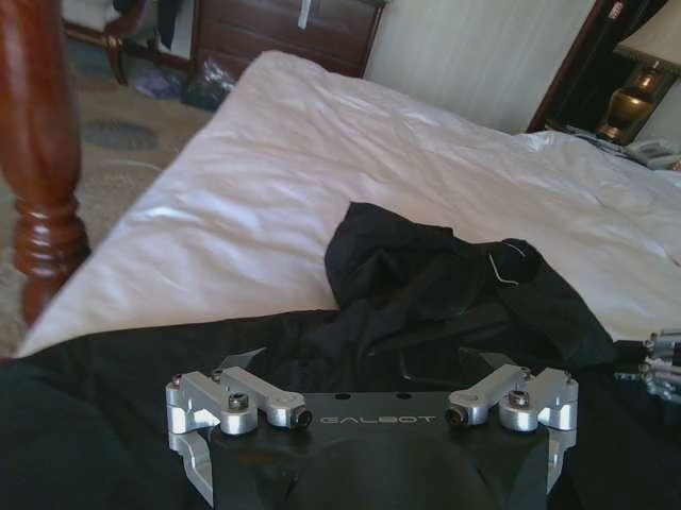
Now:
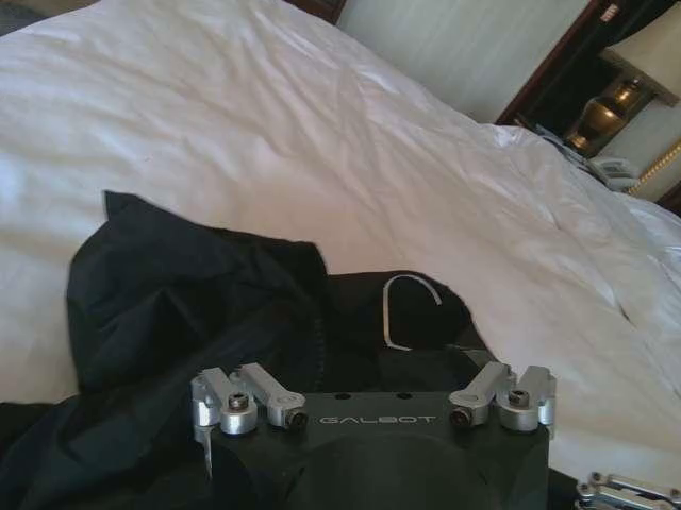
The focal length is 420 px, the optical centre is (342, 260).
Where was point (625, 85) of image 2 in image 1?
[644, 73]
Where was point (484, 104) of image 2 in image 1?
[511, 117]
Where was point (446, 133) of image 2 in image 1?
[487, 148]
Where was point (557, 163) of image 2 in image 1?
[591, 154]
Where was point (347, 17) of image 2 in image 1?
[370, 69]
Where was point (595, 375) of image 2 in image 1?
[653, 304]
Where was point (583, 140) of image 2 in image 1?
[616, 130]
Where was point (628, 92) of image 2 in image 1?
[649, 78]
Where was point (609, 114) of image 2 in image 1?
[635, 101]
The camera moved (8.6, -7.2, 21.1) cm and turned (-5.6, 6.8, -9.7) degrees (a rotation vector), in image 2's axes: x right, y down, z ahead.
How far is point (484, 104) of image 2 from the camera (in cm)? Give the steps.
Same point in image 1: (511, 117)
Lens distortion: small
Without the rotation = (511, 117) rotated by (5.6, -6.8, 9.7) degrees = (485, 104)
Parallax in x = 485 - 484 = 1 px, too small to triangulate
Estimated depth ≈ 343.5 cm
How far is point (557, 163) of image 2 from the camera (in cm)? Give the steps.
Same point in image 1: (591, 154)
Lens distortion: small
Without the rotation = (591, 154) rotated by (5.6, -6.8, 9.7) degrees = (550, 156)
Parallax in x = 550 - 557 = -7 px, too small to triangulate
Estimated depth ≈ 128.1 cm
